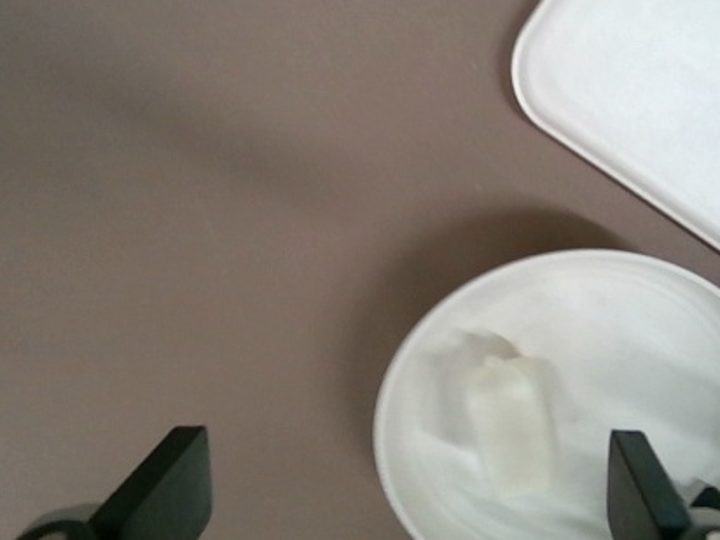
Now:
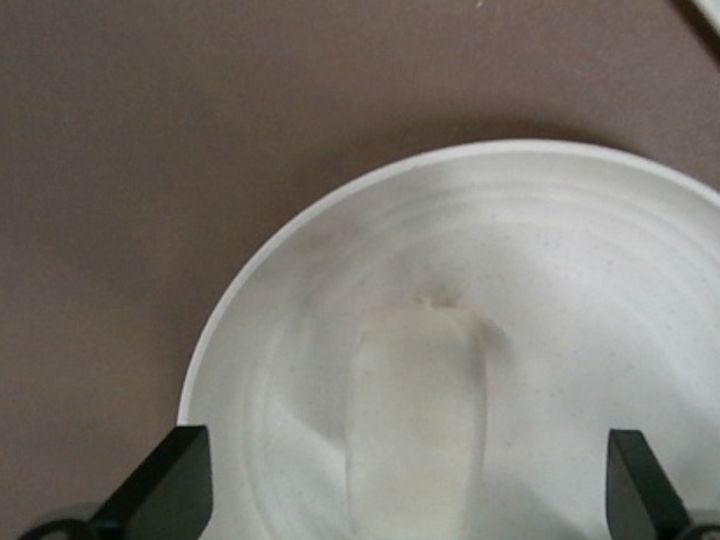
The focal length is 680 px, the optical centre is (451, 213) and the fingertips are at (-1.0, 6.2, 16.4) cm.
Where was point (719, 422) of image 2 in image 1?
[696, 372]
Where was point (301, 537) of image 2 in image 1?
[465, 507]
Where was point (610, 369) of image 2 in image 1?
[622, 360]
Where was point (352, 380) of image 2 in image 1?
[470, 415]
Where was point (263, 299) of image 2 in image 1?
[407, 381]
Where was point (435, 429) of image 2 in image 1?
[524, 432]
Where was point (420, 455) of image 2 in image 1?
[520, 448]
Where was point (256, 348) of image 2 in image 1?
[407, 408]
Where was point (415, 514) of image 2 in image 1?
[525, 480]
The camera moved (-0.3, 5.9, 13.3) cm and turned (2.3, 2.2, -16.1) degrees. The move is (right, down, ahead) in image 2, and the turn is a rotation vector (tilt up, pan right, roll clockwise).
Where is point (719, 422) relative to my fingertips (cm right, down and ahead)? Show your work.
Same point in image 1: (696, 372)
Lens distortion: small
Corrected for the turn = (696, 372) rotated by (-2.3, -2.2, 16.1) degrees = (613, 457)
Disparity in x = 613 - 719 = -106 px
Pixels from centre = 613 - 451 = 162 px
Depth = (focal length · move right - pixels from centre · move ahead) / disparity = (680 · (-0.3) - 162 · 13.3) / (-106) = (-204 - 2154.6) / (-106) = -2358.6 / (-106) = 22.3 cm
Right of the camera = (x - centre x) · depth / focal length = (719 - 451) · 22.3 / 680 = 8.8 cm
Down from the camera = (y - centre y) · depth / focal length = (422 - 213) · 22.3 / 680 = 6.9 cm
From the fingertips = (right, down, depth) - fingertips = (8.8, 6.9, 22.3) - (-1.0, 6.2, 16.4) = (9.8, 0.7, 5.9) cm
Between the fingers? no
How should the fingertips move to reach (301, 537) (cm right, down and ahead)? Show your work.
Same point in image 1: (465, 507)
Lens distortion: small
Corrected for the turn = (465, 507) rotated by (-2.3, -2.2, 16.1) degrees = (352, 529)
Disparity in x = 352 - 301 = 51 px
Pixels from centre = 352 - 451 = -99 px
Depth = (focal length · move right - pixels from centre · move ahead) / disparity = (680 · (-0.3) - (-99) · 13.3) / 51 = (-204 - (-1316.7)) / 51 = 1112.7 / 51 = 21.8 cm
Right of the camera = (x - centre x) · depth / focal length = (301 - 451) · 21.8 / 680 = -4.8 cm
Down from the camera = (y - centre y) · depth / focal length = (537 - 213) · 21.8 / 680 = 10.4 cm
From the fingertips = (right, down, depth) - fingertips = (-4.8, 10.4, 21.8) - (-1.0, 6.2, 16.4) = (-3.8, 4.2, 5.4) cm
Between the fingers? no
